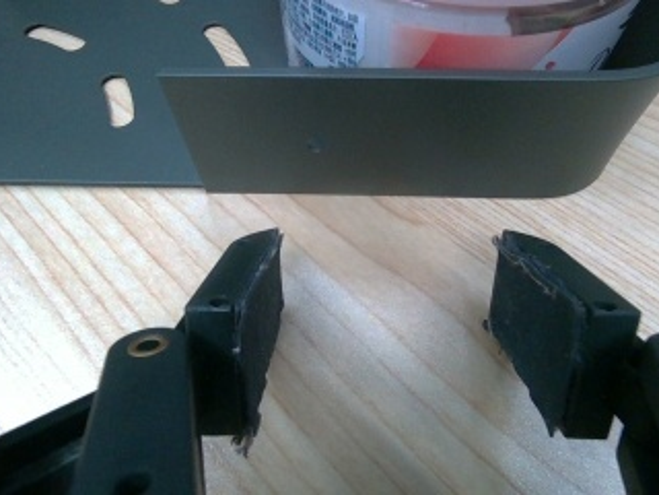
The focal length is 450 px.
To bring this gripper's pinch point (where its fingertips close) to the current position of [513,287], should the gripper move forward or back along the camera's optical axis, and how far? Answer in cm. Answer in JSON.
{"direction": "back", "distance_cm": 3.1}

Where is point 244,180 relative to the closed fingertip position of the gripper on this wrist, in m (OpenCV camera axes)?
(-0.035, -0.025, 0.011)

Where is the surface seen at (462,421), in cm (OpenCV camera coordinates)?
(2.9, 3.8, 9.6)

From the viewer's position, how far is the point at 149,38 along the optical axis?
16.4cm

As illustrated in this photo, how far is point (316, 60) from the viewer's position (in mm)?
111

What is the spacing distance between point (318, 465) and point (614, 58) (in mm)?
128

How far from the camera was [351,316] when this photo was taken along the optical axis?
0.357ft

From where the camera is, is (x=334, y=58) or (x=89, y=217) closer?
(x=334, y=58)

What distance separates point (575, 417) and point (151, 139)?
13.0cm

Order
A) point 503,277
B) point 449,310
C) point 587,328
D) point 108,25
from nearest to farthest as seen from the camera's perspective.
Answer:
point 587,328 → point 503,277 → point 449,310 → point 108,25

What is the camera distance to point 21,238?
0.12 metres

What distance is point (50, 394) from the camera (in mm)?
102

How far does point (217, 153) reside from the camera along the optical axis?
0.373 ft

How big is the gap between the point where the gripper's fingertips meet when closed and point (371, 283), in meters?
0.003

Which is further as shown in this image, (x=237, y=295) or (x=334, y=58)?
(x=334, y=58)

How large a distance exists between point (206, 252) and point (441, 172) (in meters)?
0.07

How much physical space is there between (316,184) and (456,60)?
0.159 feet

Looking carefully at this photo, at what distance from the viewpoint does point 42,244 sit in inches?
4.80

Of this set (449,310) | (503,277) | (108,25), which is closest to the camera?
(503,277)

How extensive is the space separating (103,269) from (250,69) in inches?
2.54

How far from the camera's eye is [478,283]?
0.11 meters

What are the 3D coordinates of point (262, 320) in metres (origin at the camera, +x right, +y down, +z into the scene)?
(-0.012, 0.013, 0.079)

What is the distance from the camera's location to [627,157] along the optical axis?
5.17 inches

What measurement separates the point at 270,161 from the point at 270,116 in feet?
0.05

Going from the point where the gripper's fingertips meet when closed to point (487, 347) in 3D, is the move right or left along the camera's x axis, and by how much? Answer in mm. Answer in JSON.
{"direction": "right", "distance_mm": 25}

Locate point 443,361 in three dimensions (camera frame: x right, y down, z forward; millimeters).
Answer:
(26, 26, 103)
